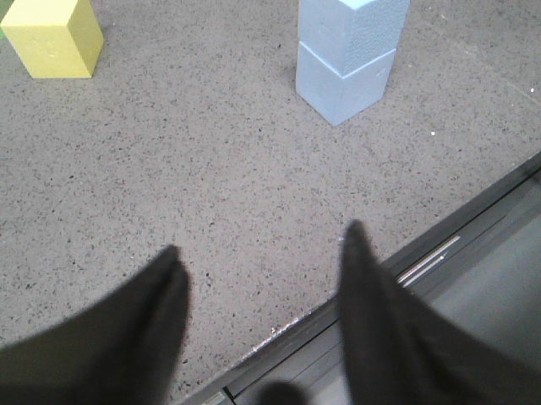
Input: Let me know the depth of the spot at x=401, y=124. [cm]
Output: Its depth is about 37.9 cm.
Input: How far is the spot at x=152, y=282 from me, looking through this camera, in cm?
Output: It's 9.3 cm away.
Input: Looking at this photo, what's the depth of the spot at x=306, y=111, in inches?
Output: 15.3 in from the camera.
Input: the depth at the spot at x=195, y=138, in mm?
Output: Around 374 mm.
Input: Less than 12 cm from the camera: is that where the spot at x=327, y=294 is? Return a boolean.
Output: False
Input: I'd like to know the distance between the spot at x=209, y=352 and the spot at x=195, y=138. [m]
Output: They're about 0.184 m apart.
